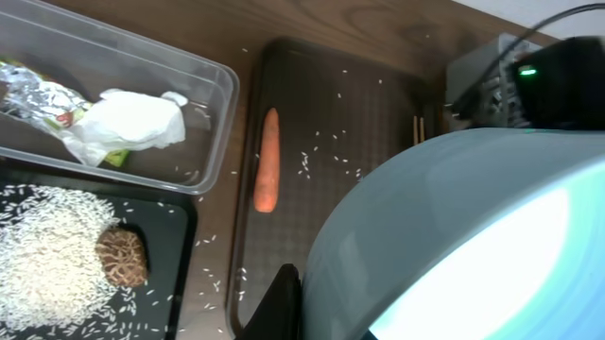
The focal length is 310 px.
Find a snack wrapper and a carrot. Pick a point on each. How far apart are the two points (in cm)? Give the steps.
Snack wrapper: at (38, 94), depth ≈ 30.9 cm
Carrot: at (267, 161), depth ≈ 37.9 cm
Gap in the image plane ≈ 23.4 cm
Depth gap = 37.9 - 30.9 = 7.0 cm
Straight-line distance = √(gap in the image plane² + depth gap²) = √(23.4² + 7.0²) = 24.4 cm
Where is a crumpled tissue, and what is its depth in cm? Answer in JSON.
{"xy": [128, 124], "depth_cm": 32.6}
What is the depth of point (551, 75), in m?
0.270
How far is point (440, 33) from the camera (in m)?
0.562
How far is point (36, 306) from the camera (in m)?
0.290
